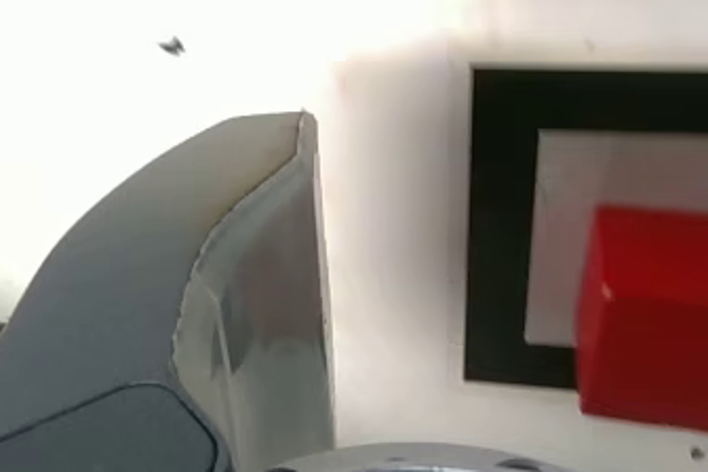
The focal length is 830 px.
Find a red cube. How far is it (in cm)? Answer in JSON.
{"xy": [683, 306], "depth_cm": 18.4}
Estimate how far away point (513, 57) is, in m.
0.206
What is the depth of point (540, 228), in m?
0.228
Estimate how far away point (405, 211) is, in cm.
23.5
